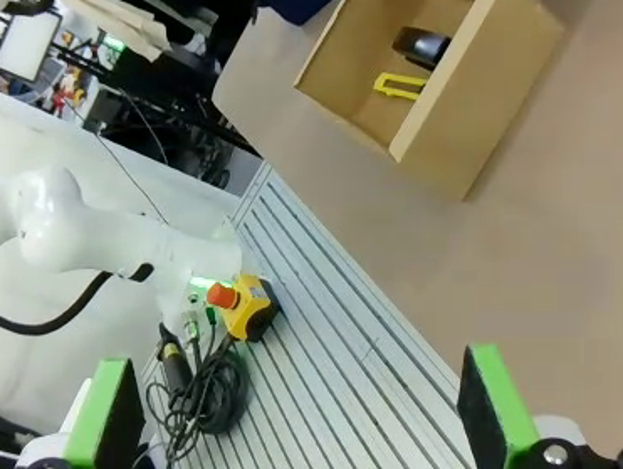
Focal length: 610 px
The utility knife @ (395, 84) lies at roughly 66.1 centimetres from the camera.
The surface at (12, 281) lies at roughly 205.5 centimetres from the camera.
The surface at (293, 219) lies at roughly 100.6 centimetres from the camera.
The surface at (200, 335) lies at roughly 102.0 centimetres from the camera.
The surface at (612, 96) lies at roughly 42.6 centimetres from the camera.
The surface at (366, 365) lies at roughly 75.3 centimetres from the camera.
